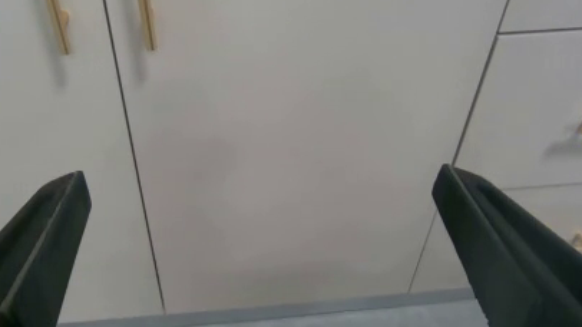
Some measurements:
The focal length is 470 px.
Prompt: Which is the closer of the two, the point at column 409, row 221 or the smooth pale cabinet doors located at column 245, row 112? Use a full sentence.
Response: Out of the point at column 409, row 221 and the smooth pale cabinet doors located at column 245, row 112, closest to the camera is the smooth pale cabinet doors located at column 245, row 112.

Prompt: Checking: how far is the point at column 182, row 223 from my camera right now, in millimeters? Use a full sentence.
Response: The z-distance from the camera to the point at column 182, row 223 is 569 millimeters.

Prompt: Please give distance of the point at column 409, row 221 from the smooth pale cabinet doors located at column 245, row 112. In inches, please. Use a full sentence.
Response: The distance separating the point at column 409, row 221 and the smooth pale cabinet doors located at column 245, row 112 is roughly 11.8 inches.

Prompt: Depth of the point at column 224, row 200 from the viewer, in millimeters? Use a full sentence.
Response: The point at column 224, row 200 has a depth from the camera of 563 millimeters.

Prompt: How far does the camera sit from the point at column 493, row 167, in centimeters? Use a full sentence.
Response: From where the picture was taken, the point at column 493, row 167 is about 63.9 centimeters away.

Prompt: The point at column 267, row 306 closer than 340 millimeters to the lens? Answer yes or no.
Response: no

